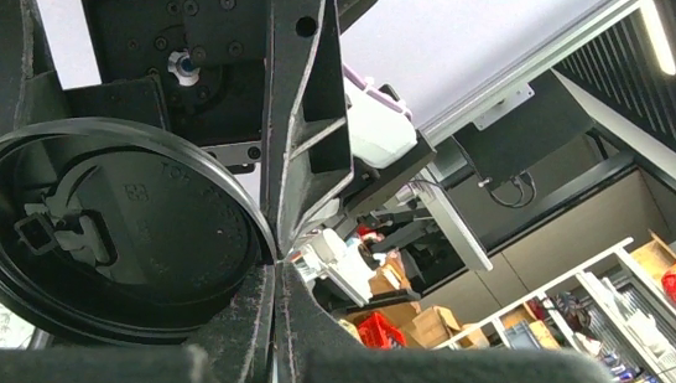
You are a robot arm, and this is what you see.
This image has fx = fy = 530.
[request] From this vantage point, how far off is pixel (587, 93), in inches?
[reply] 231.9 inches
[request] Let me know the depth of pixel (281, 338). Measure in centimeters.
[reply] 8.9 centimeters
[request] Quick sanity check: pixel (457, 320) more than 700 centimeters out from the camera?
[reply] nope
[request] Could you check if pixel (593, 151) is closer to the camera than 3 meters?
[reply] nope
